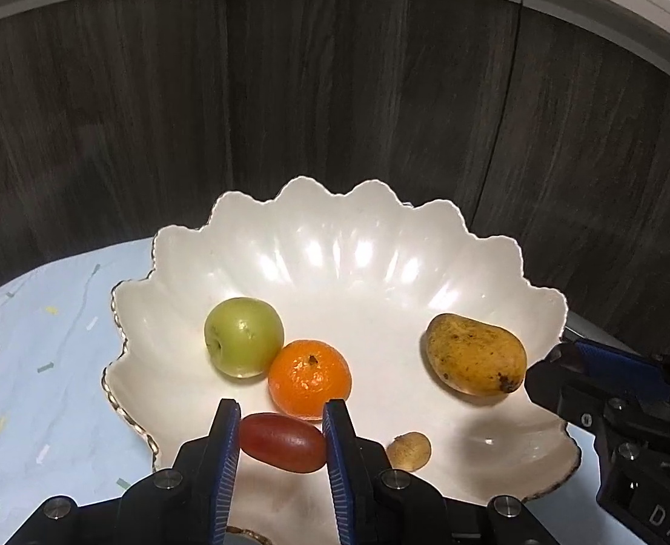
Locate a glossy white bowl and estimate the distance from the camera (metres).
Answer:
(346, 267), 0.305 metres

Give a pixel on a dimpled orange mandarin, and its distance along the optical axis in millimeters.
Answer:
(310,376), 192 millimeters

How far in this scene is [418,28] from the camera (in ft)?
1.087

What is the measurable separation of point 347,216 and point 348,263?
39 millimetres

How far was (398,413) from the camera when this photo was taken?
0.716 feet

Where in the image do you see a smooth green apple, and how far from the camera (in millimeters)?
(243, 336), 201 millimeters

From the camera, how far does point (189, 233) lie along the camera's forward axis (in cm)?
24.7

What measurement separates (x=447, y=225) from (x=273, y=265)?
0.146m

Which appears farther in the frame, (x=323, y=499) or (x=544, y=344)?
(x=544, y=344)

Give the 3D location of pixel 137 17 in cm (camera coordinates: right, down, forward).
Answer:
(-21.7, -31.6, 32.2)

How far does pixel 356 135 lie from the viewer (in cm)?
44.7

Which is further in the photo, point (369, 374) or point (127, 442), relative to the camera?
point (369, 374)

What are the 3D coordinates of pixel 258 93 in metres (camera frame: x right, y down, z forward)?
(-0.100, -0.260, 0.484)

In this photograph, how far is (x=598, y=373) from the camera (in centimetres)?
13.0

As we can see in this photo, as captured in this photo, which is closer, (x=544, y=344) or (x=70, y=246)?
(x=544, y=344)

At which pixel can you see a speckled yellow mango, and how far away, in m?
(475, 353), 0.215 m

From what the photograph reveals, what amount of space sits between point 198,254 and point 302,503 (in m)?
0.178

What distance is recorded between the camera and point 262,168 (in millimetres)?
557

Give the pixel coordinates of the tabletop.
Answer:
(1,401)

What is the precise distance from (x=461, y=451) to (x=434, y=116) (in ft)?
1.105

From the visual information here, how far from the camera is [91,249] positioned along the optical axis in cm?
40.8

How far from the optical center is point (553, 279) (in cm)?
39.3
